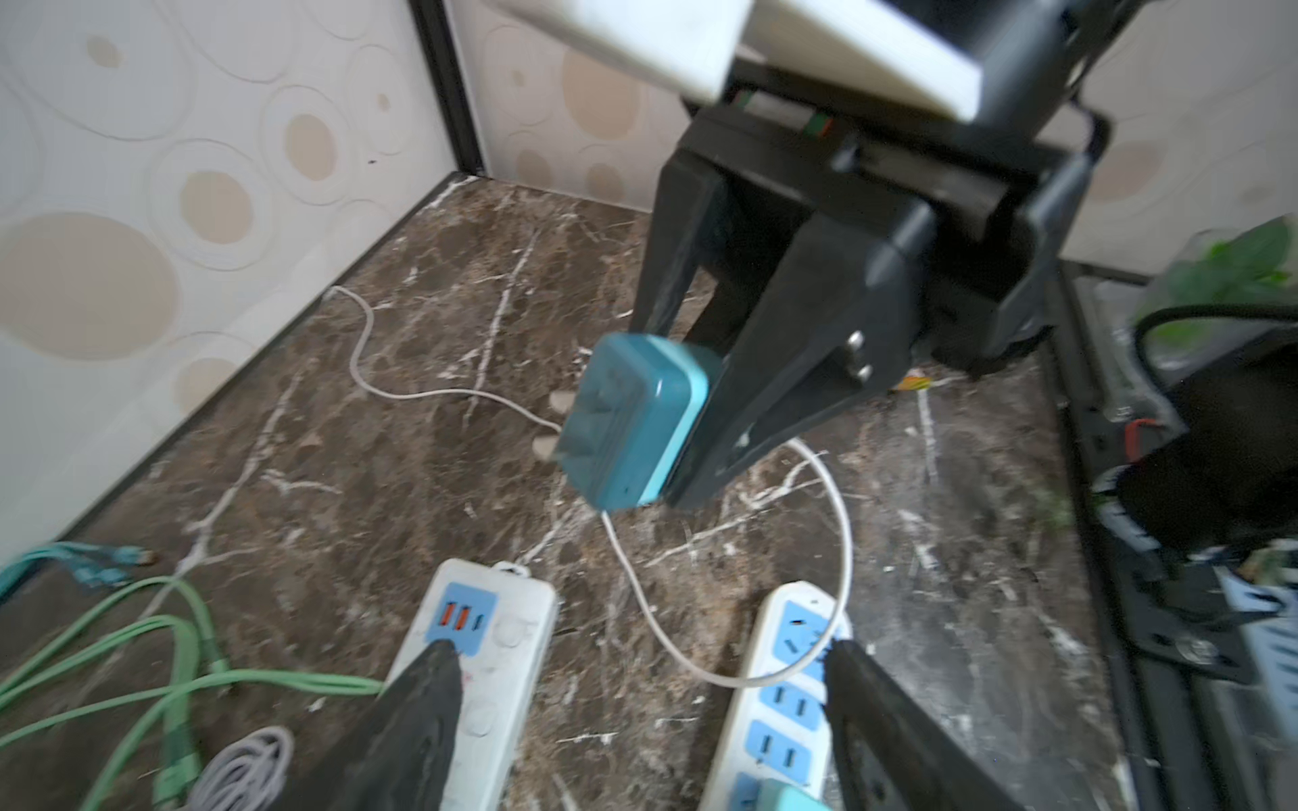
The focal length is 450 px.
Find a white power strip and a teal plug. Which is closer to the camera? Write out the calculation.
White power strip: pixel (489, 609), depth ≈ 27.9 cm
Teal plug: pixel (642, 392), depth ≈ 10.3 cm
Comparison: 10.3 < 27.9
Closer to the camera: teal plug
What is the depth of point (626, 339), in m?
0.112
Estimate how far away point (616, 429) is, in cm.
10.8
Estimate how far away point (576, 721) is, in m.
0.272
